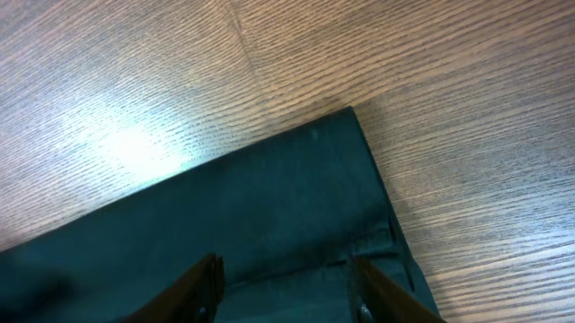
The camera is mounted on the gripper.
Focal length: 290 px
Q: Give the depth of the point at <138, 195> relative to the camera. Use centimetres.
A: 22.3 cm
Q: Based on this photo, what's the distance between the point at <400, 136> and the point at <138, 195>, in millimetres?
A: 192 mm
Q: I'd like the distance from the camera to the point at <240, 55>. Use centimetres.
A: 18.6 cm
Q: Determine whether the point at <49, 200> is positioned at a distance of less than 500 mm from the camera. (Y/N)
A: Y
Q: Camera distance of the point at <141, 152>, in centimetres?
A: 21.7 cm
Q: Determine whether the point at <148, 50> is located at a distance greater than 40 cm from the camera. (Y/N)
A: N
